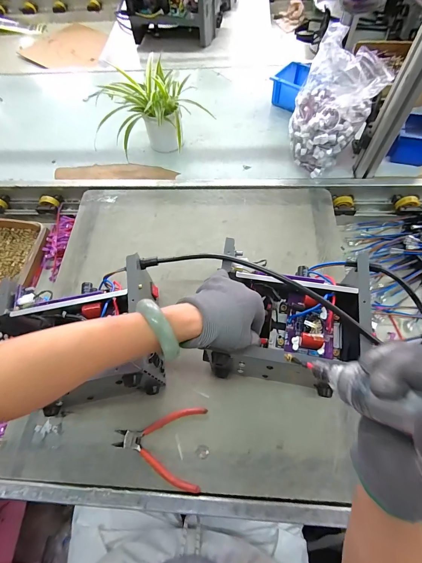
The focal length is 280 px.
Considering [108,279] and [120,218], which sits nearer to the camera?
[108,279]

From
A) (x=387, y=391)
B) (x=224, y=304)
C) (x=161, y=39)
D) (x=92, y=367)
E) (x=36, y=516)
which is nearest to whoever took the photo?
(x=387, y=391)

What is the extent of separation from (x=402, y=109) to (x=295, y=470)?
2.119 feet

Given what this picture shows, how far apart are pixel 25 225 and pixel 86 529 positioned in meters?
0.667

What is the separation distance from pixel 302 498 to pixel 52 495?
0.366 metres

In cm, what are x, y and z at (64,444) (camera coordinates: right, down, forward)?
(-23.7, 26.4, 45.7)

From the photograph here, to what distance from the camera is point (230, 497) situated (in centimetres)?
41.3

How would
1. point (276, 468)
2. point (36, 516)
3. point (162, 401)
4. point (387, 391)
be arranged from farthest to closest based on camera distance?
point (36, 516) > point (162, 401) > point (276, 468) > point (387, 391)

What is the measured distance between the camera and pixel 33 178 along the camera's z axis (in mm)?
713

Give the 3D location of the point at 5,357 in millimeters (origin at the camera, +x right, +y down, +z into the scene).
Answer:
(-157, 58, 215)

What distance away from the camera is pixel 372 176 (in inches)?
25.55

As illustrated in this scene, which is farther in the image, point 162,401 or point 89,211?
point 89,211

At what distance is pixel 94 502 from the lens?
16.22 inches

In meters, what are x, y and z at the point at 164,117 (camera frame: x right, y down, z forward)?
(-0.105, -0.372, 0.638)

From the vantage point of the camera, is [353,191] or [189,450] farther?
[353,191]

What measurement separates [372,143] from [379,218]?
0.574 ft

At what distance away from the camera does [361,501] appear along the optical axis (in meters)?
0.265

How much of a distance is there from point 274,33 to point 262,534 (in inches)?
56.74

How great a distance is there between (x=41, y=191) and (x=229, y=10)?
1035mm

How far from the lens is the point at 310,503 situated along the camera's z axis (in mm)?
404

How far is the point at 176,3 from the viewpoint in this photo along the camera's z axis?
93.3 cm

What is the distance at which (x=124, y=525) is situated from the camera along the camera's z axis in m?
0.485

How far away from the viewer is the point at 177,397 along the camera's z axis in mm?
476
